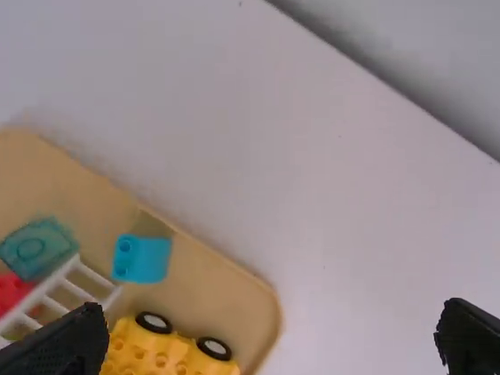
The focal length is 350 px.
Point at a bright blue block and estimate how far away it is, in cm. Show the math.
Position in the image: (142, 259)
Endpoints: (113, 256), (168, 262)
Size in the image = sqrt((168 - 113)^2 + (262 - 256)^2) = 55 px
Physical size: about 4.0 cm
Depth = focal length * physical size / size in the image = 350 * 4.0 / 55 = 25.5 cm
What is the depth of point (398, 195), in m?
0.30
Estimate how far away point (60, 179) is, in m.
0.27
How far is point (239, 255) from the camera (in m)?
0.28
